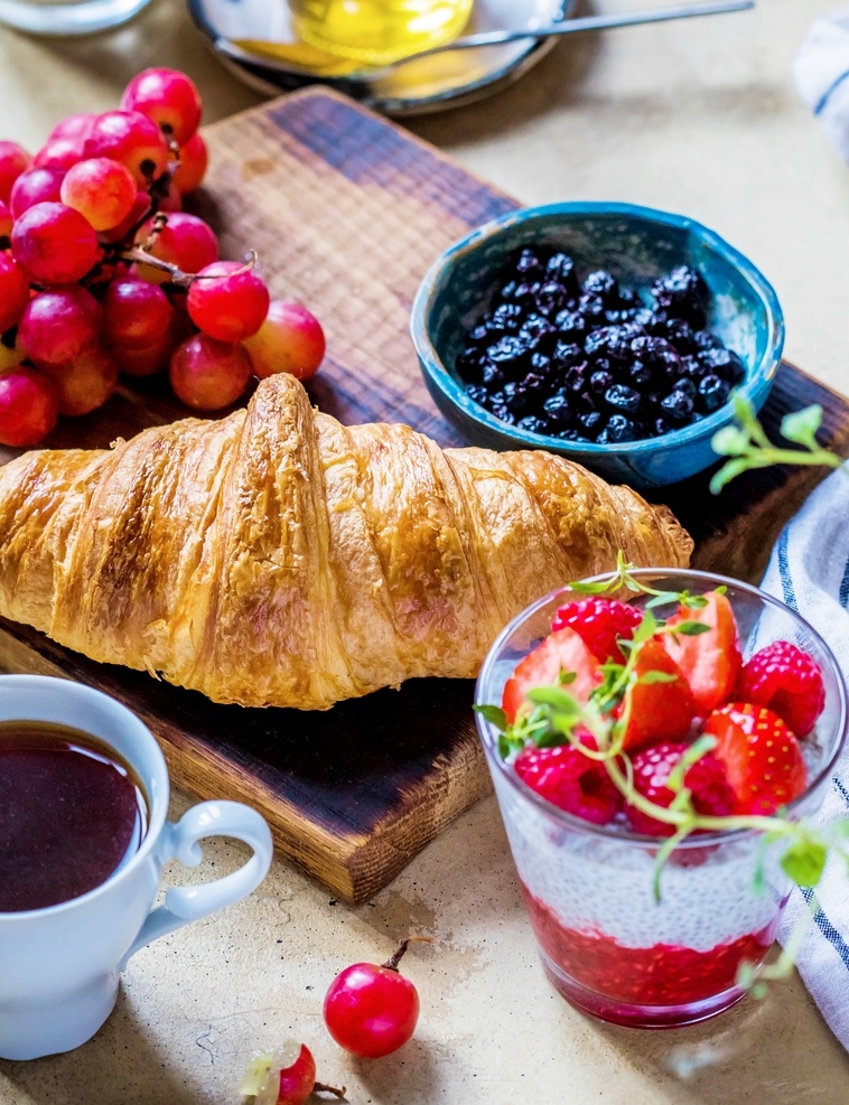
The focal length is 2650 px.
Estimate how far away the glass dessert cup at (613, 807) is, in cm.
59.0
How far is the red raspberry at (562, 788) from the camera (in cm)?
56.7
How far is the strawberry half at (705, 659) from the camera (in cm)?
58.7
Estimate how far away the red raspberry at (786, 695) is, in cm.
58.2
